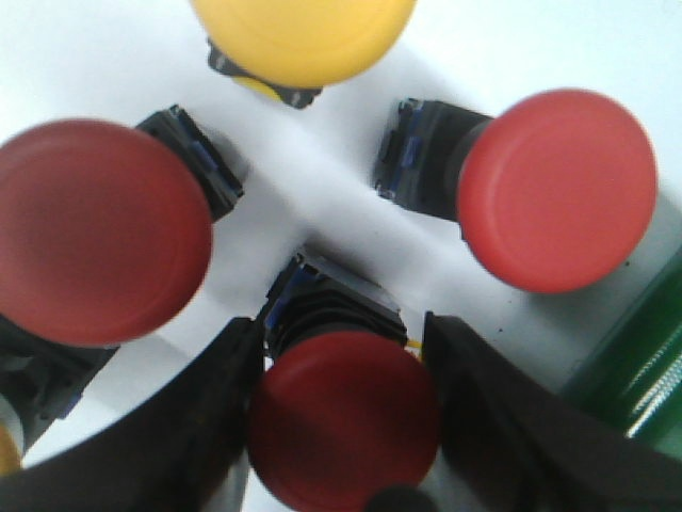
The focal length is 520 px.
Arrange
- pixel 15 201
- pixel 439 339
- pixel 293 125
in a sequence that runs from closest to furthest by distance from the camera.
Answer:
pixel 15 201
pixel 439 339
pixel 293 125

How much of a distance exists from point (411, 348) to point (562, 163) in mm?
101

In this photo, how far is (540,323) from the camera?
188mm

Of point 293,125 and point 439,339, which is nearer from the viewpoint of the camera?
point 439,339

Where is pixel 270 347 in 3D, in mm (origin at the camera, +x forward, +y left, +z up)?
(145, 20, -32)

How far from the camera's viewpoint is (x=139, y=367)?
170 millimetres

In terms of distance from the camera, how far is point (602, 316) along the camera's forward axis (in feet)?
0.626

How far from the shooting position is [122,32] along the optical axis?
0.147m

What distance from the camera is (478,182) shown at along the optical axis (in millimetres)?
95

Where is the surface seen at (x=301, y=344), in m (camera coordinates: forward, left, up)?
(0.104, 0.008, -0.022)

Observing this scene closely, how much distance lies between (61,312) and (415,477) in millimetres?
71

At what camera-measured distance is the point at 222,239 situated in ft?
0.540

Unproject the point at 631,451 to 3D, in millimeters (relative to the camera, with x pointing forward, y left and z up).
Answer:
(68, -37, -28)

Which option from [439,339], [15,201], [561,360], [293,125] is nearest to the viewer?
[15,201]

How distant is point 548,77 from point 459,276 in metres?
0.071

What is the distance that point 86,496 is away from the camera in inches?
2.26

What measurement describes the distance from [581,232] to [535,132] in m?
0.021

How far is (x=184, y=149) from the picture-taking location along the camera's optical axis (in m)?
0.122

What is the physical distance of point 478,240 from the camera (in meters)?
0.097

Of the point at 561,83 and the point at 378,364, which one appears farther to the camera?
the point at 561,83

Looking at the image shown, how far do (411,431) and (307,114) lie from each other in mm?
98

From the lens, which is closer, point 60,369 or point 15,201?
point 15,201

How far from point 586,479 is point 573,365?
0.147 metres
